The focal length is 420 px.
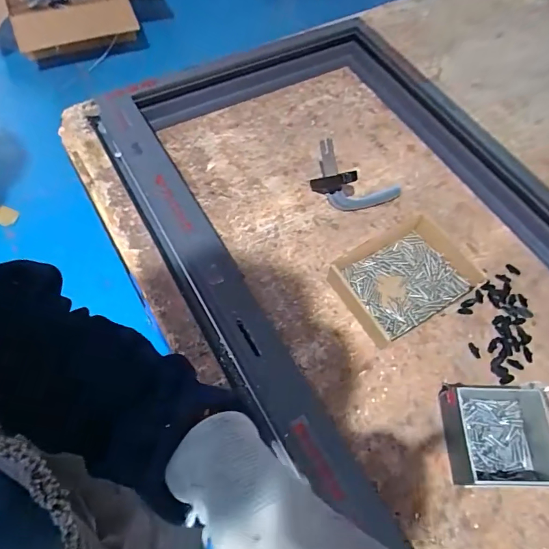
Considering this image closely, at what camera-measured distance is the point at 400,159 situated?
730mm

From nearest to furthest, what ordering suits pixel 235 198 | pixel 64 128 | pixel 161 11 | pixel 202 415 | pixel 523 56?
1. pixel 202 415
2. pixel 235 198
3. pixel 64 128
4. pixel 523 56
5. pixel 161 11

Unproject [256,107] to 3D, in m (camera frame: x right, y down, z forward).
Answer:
(-0.033, -0.305, 0.762)

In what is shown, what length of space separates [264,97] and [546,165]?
521 millimetres

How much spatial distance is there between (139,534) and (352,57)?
0.833 metres

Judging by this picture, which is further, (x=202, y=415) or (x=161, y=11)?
(x=161, y=11)

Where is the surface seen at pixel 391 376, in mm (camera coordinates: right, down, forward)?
(151, 132, 538)

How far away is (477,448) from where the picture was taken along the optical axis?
1.609 feet

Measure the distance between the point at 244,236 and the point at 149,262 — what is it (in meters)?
0.144

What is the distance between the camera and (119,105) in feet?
2.210

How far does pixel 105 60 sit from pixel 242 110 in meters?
1.636

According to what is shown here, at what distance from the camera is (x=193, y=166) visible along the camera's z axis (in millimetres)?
690

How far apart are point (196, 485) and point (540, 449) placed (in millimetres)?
473

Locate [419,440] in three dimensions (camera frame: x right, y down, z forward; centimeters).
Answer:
(17.4, 19.9, 50.2)

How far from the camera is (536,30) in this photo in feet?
2.758

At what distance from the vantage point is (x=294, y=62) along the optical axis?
80.2 cm

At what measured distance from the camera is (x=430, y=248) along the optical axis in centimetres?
62.0

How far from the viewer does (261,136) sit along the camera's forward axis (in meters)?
0.734

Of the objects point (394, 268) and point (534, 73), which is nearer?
point (394, 268)

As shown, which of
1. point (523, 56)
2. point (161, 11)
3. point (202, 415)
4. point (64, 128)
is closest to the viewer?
point (202, 415)

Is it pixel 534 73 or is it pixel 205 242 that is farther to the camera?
pixel 534 73

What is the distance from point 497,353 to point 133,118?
62.9 cm

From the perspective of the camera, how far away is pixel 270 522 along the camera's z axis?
16.0 cm
